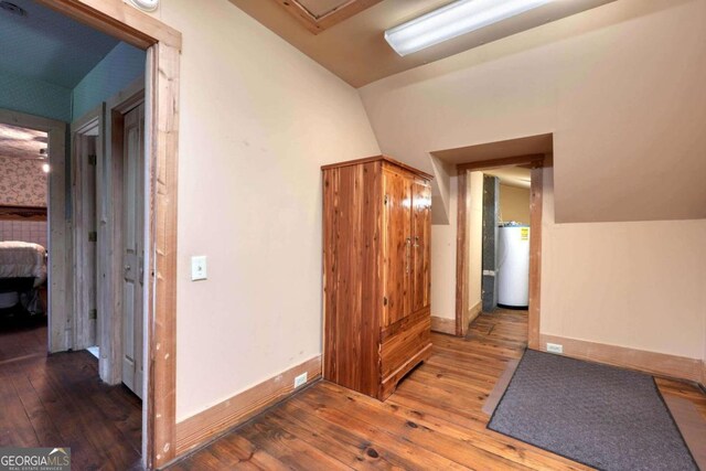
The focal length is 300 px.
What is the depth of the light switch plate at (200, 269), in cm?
166.4
